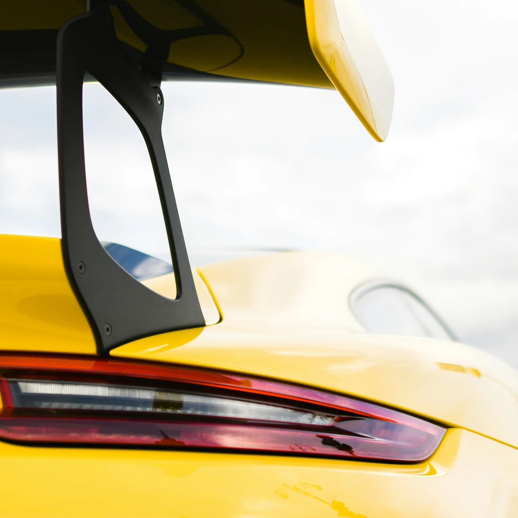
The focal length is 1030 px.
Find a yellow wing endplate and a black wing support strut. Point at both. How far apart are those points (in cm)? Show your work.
Yellow wing endplate: at (342, 31), depth ≈ 99.0 cm
Black wing support strut: at (81, 242), depth ≈ 103.9 cm
Difference in the image plane ≈ 32.9 cm
Depth difference = 103.9 - 99.0 = 4.9 cm
Total distance = √(difference in the image plane² + depth difference²) = √(32.9² + 4.9²) = 33.3 cm
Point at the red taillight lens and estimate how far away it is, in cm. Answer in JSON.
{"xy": [187, 413], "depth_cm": 98.9}
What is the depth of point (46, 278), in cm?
104.2
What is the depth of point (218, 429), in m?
0.983
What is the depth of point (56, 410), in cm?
98.7
